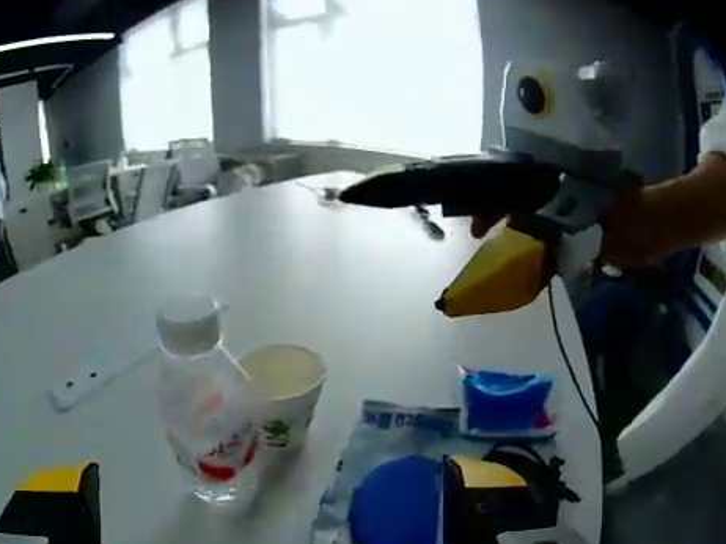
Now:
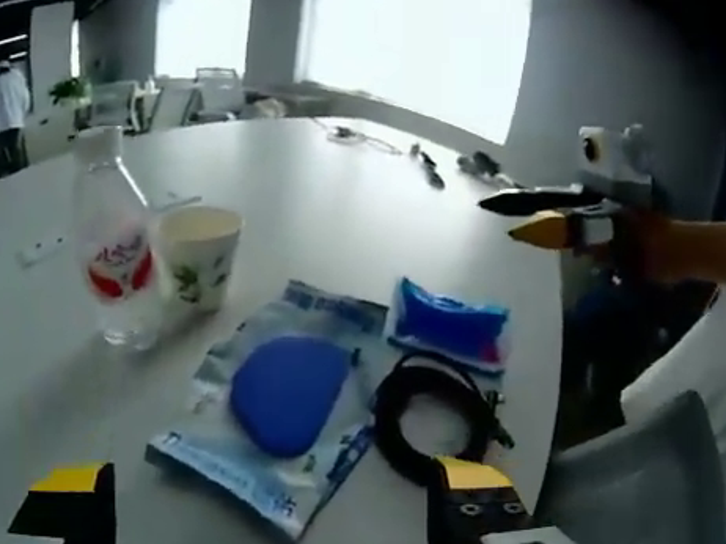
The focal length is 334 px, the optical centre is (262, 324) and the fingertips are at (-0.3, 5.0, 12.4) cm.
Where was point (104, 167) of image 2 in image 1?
[206, 351]
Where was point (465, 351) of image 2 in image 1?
[522, 424]
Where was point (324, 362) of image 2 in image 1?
[421, 477]
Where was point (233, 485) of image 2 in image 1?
out of view
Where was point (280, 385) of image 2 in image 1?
[393, 513]
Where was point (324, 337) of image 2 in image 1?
[414, 453]
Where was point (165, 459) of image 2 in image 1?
out of view
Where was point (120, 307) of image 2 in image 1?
[227, 482]
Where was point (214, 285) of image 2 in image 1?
[302, 429]
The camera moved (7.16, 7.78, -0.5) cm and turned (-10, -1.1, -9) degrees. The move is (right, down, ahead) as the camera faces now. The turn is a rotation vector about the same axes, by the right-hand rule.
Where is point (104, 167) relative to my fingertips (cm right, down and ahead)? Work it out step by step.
Match in image 1: (206, 351)
Lens distortion: too large to triangulate
Depth by eye ≈ 16.9 cm
Right of the camera ≈ -9.5 cm
Down from the camera ≈ -9.5 cm
From the fingertips = (right, down, depth) − fingertips = (-9.5, -9.5, 16.9) − (-0.3, 5.0, 12.4) = (-9.2, -14.5, 4.5) cm
Between the fingers? no
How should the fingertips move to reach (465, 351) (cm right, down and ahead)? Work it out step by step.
Match in image 1: (522, 424)
Lens distortion: too large to triangulate
Depth by eye ≈ 28.8 cm
Right of the camera ≈ 20.3 cm
Down from the camera ≈ 2.6 cm
From the fingertips = (right, down, depth) − fingertips = (20.3, 2.6, 28.8) − (-0.3, 5.0, 12.4) = (20.6, -2.4, 16.4) cm
Between the fingers? no
